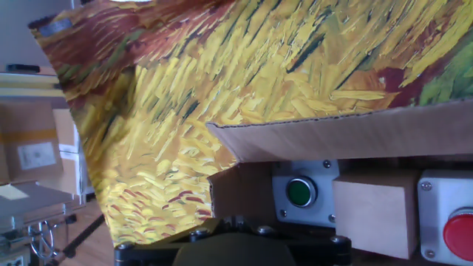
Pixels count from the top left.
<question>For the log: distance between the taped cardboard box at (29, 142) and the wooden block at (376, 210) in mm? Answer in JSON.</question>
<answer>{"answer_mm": 1674}</answer>
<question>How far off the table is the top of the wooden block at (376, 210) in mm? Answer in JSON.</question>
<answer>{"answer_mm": 103}</answer>
